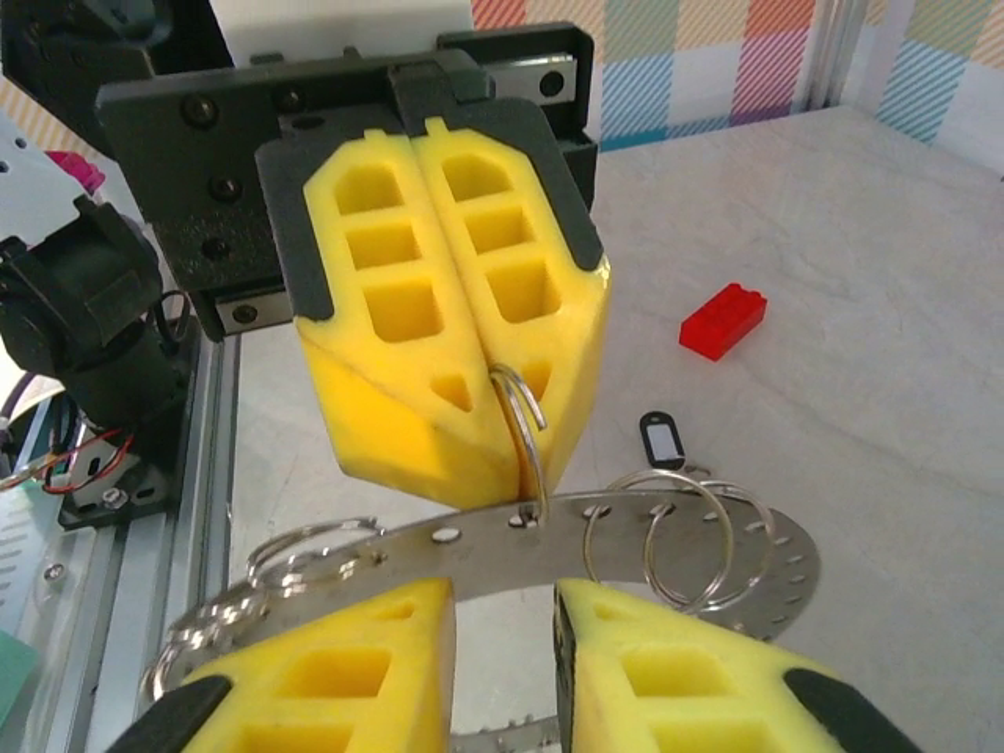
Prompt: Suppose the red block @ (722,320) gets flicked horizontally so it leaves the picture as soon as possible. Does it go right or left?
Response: right

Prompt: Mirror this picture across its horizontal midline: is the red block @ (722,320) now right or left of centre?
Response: right

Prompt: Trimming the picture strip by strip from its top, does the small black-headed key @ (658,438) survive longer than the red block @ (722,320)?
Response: yes

